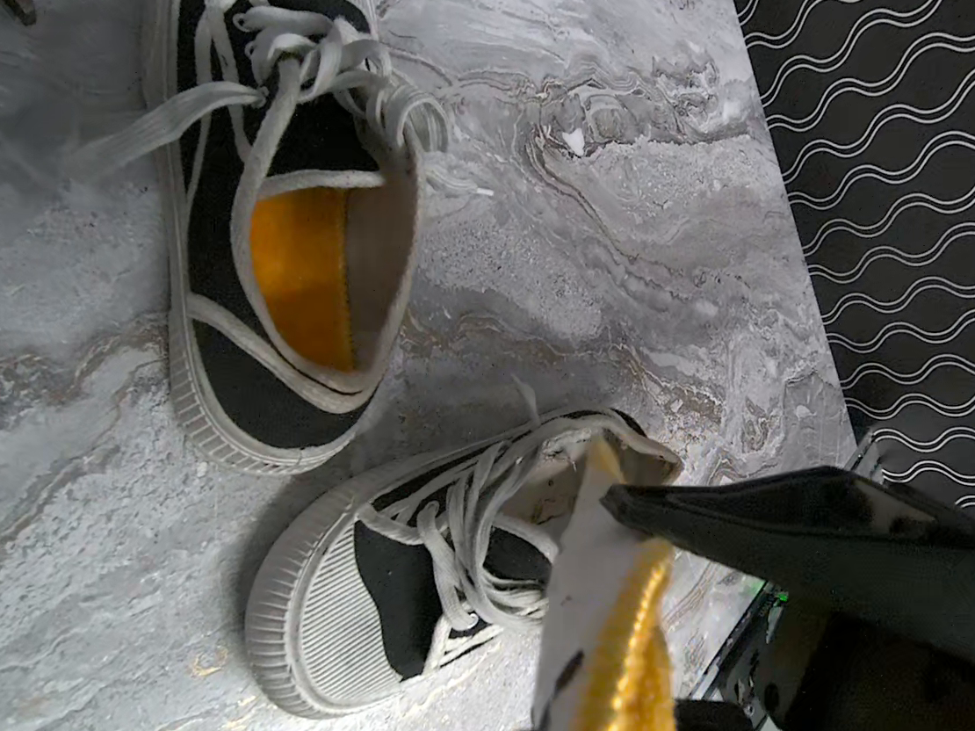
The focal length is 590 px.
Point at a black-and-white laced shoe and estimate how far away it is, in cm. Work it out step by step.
Location: (390, 593)
Opposite edges: (407, 458), (502, 631)
Span in the image = sqrt((502 - 407)**2 + (631 - 458)**2) = 197 px
Actual span ~ 9.1 cm
Depth = focal length * actual span / span in the image = 590 * 9.1 / 197 = 27.3 cm
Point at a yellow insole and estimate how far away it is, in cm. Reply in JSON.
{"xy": [299, 273], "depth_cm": 26.1}
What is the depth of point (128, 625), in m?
0.239
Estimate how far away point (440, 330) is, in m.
0.341
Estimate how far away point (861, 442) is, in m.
0.701
